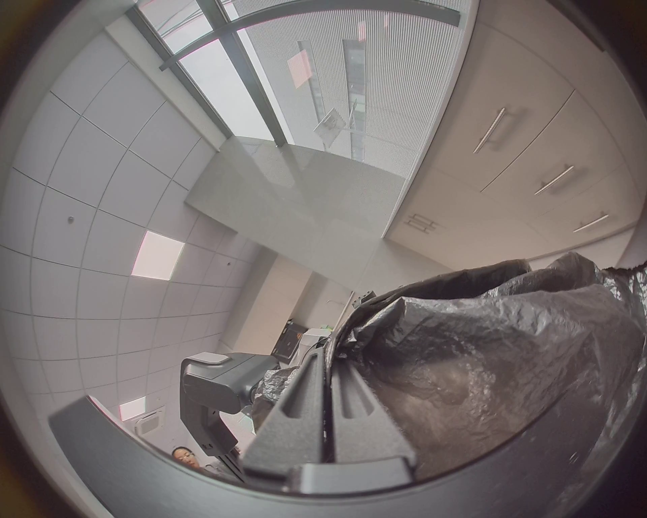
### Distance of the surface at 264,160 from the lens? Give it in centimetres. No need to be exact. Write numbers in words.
one hundred forty-four centimetres

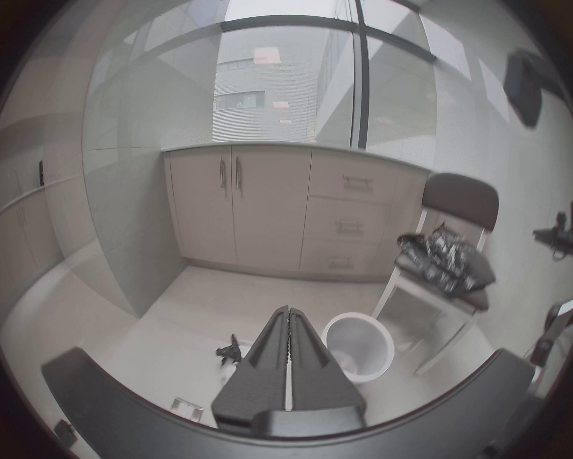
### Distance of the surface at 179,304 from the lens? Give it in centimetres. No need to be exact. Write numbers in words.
seventy centimetres

